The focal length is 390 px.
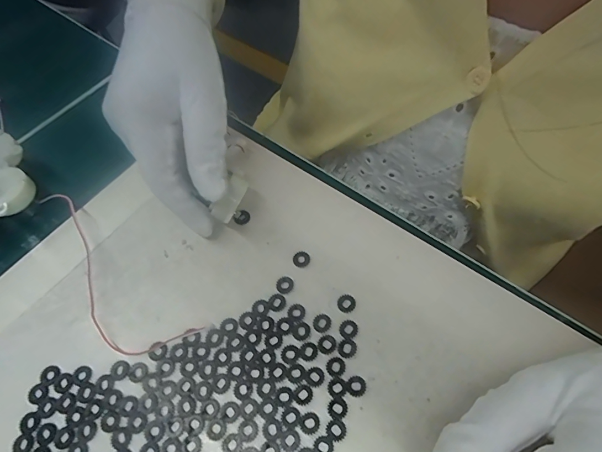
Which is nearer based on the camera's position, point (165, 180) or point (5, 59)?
point (165, 180)

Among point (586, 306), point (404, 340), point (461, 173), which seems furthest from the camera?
point (586, 306)

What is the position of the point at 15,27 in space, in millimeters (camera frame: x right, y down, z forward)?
(-280, -195, 388)

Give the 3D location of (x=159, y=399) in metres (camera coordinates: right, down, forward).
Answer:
(-0.077, 0.094, 0.215)

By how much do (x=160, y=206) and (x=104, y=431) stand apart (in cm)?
13.8

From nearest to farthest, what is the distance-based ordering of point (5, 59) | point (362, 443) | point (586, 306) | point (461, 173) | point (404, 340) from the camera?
1. point (362, 443)
2. point (404, 340)
3. point (461, 173)
4. point (586, 306)
5. point (5, 59)

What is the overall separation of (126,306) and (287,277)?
10.1cm

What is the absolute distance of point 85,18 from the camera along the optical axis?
85.7cm

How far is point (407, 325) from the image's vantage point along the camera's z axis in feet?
0.740

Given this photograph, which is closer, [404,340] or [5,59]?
[404,340]

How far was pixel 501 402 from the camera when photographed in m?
0.176

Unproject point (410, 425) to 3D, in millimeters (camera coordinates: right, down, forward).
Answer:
(56, 102, 202)

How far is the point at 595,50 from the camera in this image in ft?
0.599

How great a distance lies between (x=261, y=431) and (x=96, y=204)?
0.190m

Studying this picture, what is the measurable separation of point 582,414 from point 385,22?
20.7 centimetres

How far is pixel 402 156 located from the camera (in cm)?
27.1

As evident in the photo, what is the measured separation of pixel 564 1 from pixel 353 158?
0.508ft

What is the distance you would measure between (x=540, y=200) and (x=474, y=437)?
144 mm

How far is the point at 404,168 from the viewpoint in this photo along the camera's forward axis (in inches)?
11.01

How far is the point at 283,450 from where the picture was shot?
0.653ft

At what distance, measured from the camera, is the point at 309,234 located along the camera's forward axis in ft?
0.841

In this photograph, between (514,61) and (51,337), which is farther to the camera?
(51,337)

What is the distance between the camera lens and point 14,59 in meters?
0.371
